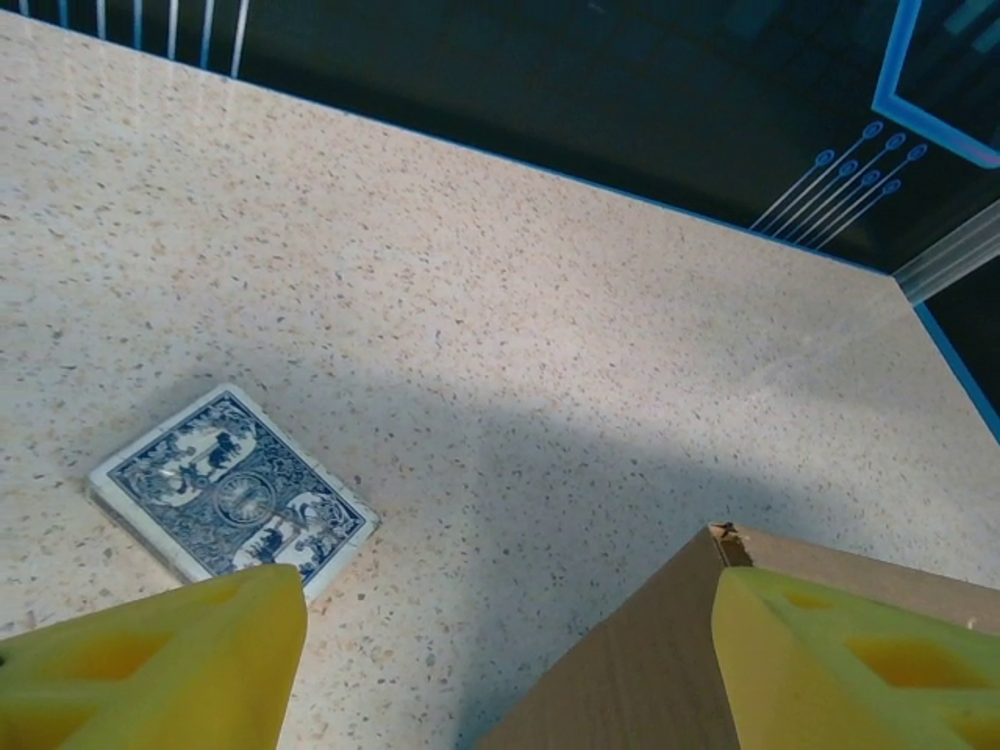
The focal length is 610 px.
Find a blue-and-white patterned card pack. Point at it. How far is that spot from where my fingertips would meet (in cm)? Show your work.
Where the fingertips would meet: pixel (508, 597), depth ~ 9.3 cm
Blue-and-white patterned card pack: pixel (213, 491), depth ~ 22.9 cm
Ahead = object depth - fingertip depth = 22.9 - 9.3 = 13.6 cm
Right of the fingertips ~ -11.0 cm
Down from the fingertips ~ 1.0 cm
Straight-line distance = sqrt(ahead**2 + right**2 + down**2) = sqrt(13.6**2 + (-11.0)**2 + 1.0**2) = 17.5 cm
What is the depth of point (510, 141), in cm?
48.5
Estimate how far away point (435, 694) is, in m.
0.25
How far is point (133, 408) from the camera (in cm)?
25.0
